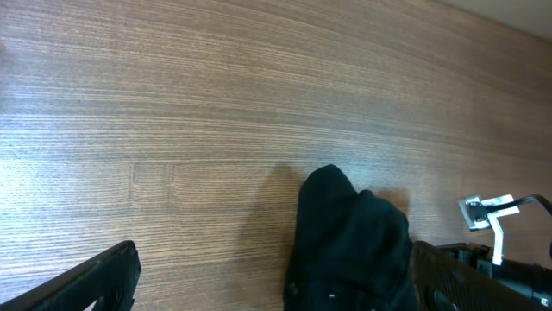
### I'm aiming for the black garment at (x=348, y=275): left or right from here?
For the black garment at (x=348, y=275), it's right.

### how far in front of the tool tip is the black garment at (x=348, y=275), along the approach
It's 14.3 centimeters.

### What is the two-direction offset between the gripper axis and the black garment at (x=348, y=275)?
Move 7.7 centimeters to the right and 17.5 centimeters down.

